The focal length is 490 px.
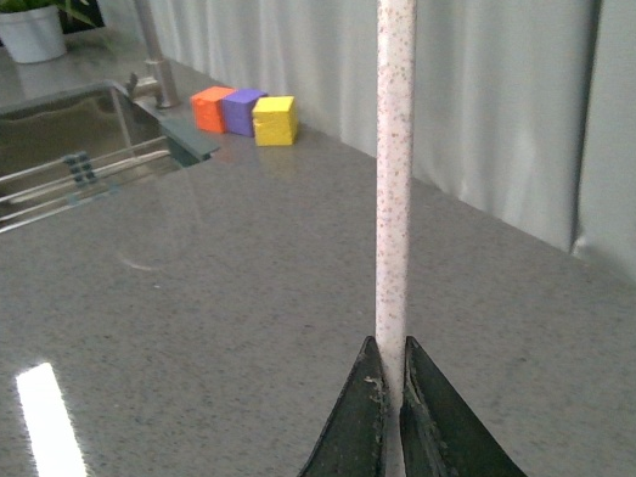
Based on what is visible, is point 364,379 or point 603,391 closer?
point 364,379

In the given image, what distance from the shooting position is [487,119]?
1.821ft

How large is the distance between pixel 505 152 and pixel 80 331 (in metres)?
0.50

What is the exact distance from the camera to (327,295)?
0.50 m

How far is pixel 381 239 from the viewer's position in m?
0.09

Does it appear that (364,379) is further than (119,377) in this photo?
No

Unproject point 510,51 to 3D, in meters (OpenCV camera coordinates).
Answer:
(0.200, -0.194, 0.494)

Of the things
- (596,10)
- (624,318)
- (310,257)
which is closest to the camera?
(596,10)

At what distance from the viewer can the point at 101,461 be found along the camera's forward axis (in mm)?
368

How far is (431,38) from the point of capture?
57.2cm

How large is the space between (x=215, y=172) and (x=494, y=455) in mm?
725

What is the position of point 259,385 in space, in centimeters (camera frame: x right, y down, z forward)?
(-4.9, 12.4, 41.0)

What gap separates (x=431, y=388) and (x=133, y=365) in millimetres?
420

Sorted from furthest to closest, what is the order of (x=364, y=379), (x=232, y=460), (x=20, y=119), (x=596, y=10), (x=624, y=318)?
(x=20, y=119)
(x=624, y=318)
(x=596, y=10)
(x=232, y=460)
(x=364, y=379)

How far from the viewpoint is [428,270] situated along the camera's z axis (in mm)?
516

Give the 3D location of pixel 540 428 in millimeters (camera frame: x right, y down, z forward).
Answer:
(166, 142, 352)

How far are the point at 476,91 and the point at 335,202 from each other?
0.727ft

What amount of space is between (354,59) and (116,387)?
1.773 ft

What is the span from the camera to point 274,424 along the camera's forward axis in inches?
14.86

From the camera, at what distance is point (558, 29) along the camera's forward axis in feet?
1.37

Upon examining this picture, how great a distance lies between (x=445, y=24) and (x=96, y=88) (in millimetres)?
962

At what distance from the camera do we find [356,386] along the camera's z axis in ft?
0.26
